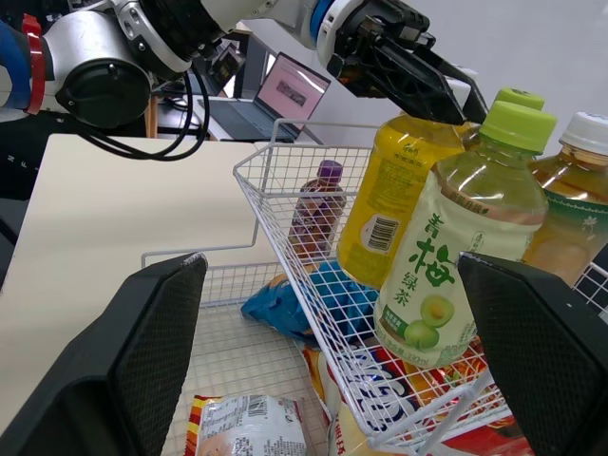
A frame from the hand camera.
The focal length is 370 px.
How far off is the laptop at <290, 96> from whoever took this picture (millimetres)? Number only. 1254
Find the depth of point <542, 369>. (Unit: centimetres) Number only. 6.8
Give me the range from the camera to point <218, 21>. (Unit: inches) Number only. 10.7
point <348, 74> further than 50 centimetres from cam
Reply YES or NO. NO.
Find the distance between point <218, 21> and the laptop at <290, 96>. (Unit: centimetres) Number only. 102.5
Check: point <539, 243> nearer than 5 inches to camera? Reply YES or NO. NO.
